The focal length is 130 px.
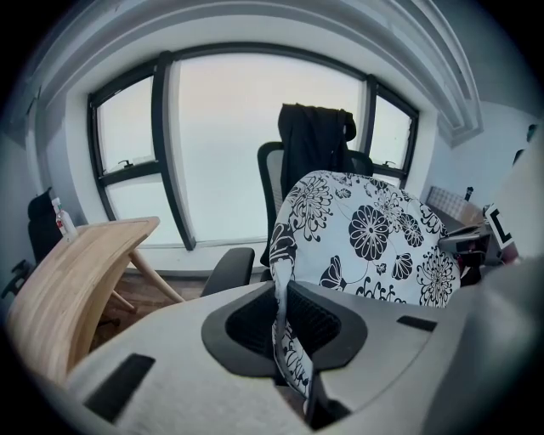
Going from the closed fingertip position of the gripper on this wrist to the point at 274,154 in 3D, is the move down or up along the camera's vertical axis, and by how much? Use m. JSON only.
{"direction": "up", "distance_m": 0.309}

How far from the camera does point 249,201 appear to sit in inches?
42.60

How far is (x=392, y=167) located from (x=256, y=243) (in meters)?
1.760

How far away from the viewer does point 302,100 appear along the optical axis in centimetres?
77.1

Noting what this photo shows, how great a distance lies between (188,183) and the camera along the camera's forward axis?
3.069ft

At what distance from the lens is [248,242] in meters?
1.207

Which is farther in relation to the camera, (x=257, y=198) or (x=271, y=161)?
(x=257, y=198)

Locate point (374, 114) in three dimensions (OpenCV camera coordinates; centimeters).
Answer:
(89.4, -94.8, 80.8)

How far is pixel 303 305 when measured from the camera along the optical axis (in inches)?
3.07

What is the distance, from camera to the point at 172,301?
0.495m

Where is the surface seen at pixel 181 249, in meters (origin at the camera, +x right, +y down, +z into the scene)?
(-0.957, 0.317, 1.118)

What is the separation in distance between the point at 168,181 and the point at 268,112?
35.95 inches

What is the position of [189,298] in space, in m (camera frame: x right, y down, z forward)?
(-0.680, 0.632, 0.801)

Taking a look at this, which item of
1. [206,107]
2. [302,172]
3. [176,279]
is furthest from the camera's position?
[176,279]

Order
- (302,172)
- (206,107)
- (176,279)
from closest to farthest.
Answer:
(302,172) → (206,107) → (176,279)

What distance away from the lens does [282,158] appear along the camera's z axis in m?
0.478

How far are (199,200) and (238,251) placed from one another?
0.946 meters

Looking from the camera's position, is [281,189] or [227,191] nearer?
[281,189]

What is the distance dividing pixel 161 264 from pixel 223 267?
1.200m

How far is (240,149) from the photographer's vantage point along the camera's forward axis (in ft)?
2.888

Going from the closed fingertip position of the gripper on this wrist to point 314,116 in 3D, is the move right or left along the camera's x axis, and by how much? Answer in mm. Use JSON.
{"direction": "right", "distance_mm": 150}

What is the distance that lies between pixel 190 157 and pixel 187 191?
0.286 m

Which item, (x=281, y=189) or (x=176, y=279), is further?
(x=176, y=279)

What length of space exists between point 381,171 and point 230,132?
4.986ft

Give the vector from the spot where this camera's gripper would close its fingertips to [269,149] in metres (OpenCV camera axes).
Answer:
(-0.036, -0.332, 0.373)

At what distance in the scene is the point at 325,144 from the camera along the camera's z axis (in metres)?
0.460

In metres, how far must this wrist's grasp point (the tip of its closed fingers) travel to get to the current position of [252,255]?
0.202
